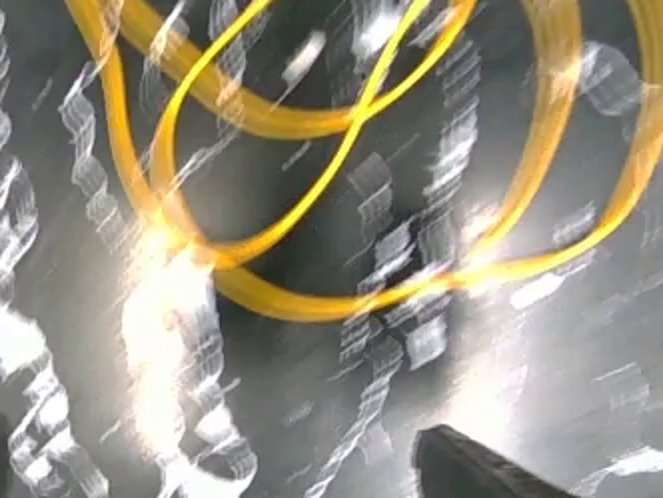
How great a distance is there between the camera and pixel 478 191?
221 mm

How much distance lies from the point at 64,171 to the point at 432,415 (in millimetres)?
128

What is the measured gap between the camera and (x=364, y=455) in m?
0.228

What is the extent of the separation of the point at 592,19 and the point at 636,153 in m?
0.036

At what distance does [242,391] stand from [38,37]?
0.117 m

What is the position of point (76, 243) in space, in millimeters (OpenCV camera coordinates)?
(-75, -2, 225)

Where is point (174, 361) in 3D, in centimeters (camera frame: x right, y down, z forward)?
(-4.7, 3.3, 22.7)

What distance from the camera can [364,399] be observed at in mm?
227

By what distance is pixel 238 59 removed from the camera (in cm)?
21.9

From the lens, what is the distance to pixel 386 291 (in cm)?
22.4

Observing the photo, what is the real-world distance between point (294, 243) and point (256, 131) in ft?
0.107

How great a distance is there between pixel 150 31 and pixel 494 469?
15.6cm

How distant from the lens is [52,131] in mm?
222

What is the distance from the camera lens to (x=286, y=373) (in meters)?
0.227

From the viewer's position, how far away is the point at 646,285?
0.729ft

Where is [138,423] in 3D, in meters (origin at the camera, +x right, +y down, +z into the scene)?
(-0.059, 0.053, 0.229)

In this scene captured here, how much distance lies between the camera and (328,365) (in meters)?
0.226

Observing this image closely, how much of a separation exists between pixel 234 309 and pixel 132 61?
75 millimetres
